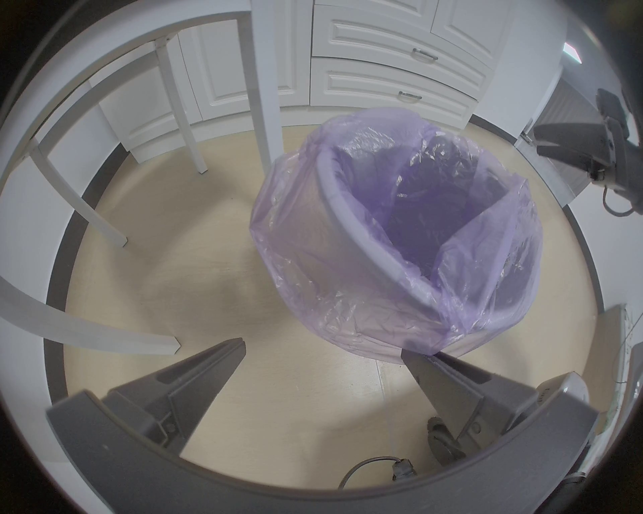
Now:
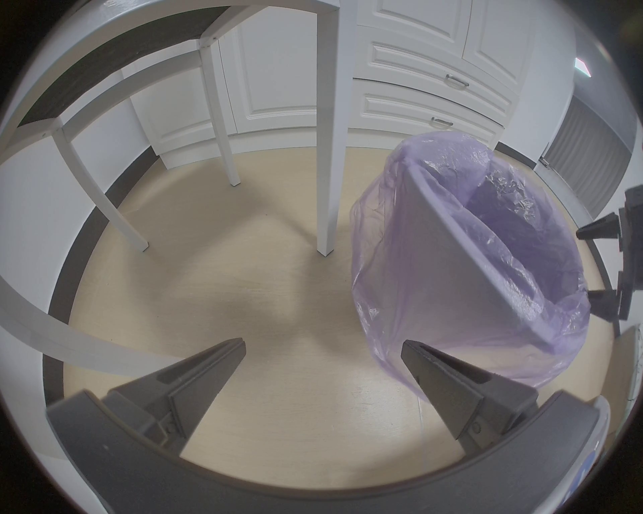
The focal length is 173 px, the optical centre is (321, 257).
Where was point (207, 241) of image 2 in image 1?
[179, 229]
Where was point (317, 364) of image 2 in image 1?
[281, 330]
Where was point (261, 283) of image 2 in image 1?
[229, 262]
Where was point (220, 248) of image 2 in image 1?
[191, 234]
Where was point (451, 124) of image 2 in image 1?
[420, 98]
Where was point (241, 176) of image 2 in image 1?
[208, 163]
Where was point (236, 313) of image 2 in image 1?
[208, 291]
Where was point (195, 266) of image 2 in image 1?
[170, 254]
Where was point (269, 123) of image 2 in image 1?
[232, 108]
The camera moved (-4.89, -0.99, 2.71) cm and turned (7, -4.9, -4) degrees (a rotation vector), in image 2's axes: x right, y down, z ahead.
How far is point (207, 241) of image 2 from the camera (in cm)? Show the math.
In image 1: (179, 229)
Lens distortion: too large to triangulate
Depth ≈ 36.3 cm
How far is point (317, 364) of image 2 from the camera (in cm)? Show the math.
In image 1: (281, 330)
Lens distortion: too large to triangulate
Depth ≈ 24.0 cm
